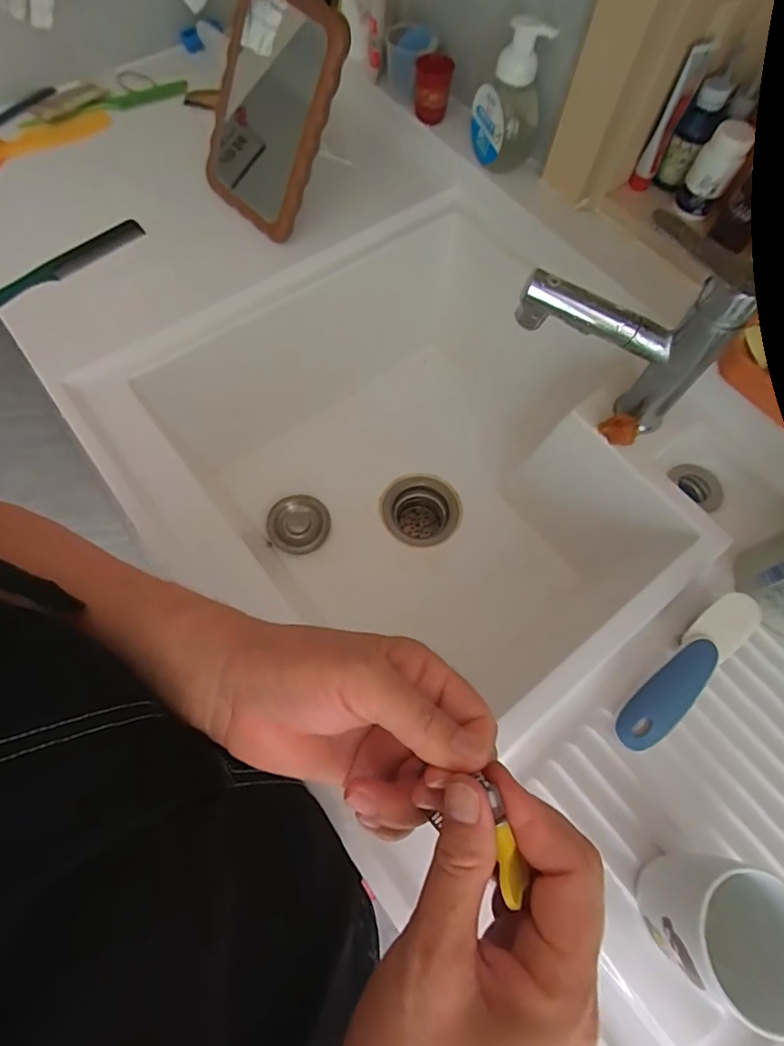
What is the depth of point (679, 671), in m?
0.426
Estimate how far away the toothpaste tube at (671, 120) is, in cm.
53.9
